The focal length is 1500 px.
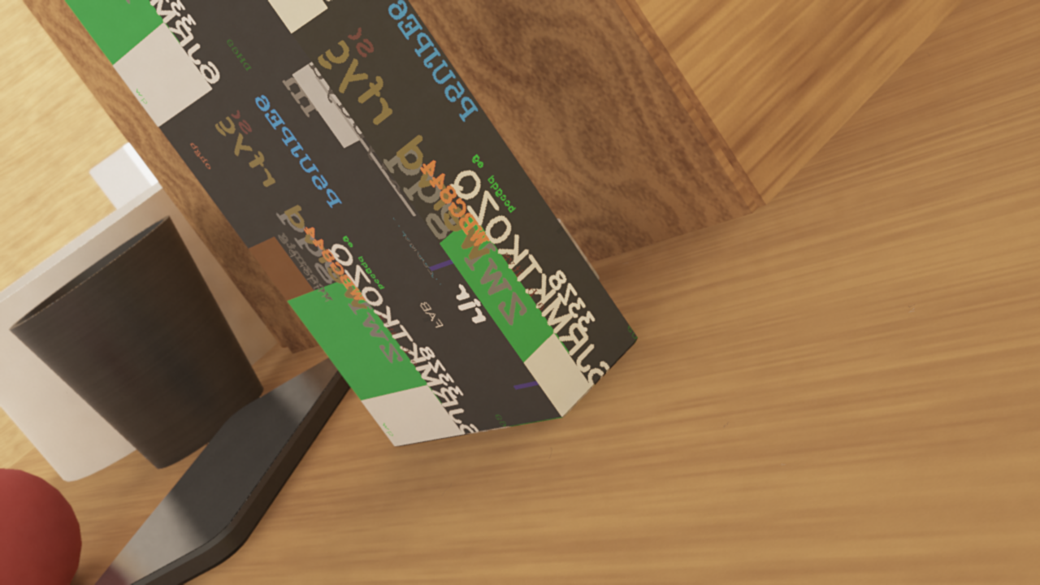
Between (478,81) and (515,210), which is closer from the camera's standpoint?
(515,210)

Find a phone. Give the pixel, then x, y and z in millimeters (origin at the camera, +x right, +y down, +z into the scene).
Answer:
[230,483], at (-99, 65, 513)

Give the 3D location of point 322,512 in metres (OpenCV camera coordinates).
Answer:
(-0.059, 0.065, 0.448)

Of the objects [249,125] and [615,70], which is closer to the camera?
[249,125]

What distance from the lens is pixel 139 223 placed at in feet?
2.36

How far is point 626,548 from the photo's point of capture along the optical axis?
0.981 ft

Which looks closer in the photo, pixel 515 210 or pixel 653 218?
pixel 515 210

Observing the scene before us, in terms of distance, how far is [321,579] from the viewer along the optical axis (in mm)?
395

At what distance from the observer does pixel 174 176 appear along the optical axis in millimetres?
671

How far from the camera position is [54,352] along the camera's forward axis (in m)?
0.62

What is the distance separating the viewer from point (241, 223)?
43.6cm

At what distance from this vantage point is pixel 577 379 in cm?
39.4

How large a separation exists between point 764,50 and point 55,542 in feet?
0.99

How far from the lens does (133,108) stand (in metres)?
0.66

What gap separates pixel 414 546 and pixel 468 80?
0.18 m

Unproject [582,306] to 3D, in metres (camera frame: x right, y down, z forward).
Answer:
(0.017, 0.004, 0.399)

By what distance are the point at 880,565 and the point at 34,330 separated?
462mm

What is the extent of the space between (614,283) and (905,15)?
134 mm
